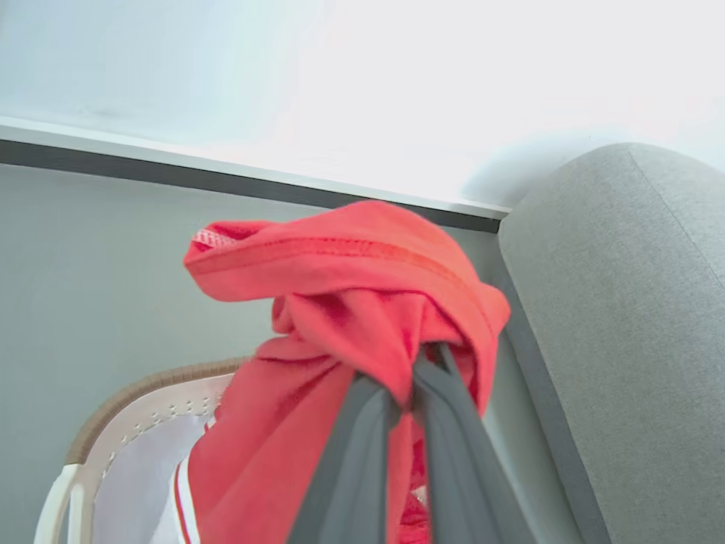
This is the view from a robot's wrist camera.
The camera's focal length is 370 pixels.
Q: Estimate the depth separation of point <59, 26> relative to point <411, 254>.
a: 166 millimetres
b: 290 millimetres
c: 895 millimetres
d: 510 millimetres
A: b
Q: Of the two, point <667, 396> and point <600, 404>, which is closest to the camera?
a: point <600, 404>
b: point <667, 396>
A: b
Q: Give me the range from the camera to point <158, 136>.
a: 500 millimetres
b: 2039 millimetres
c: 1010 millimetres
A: a
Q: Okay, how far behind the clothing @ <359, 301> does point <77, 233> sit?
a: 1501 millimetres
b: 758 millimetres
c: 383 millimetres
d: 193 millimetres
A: c
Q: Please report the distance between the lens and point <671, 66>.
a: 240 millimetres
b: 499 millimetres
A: b
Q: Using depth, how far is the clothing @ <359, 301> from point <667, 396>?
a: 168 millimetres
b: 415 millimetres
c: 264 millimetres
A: b
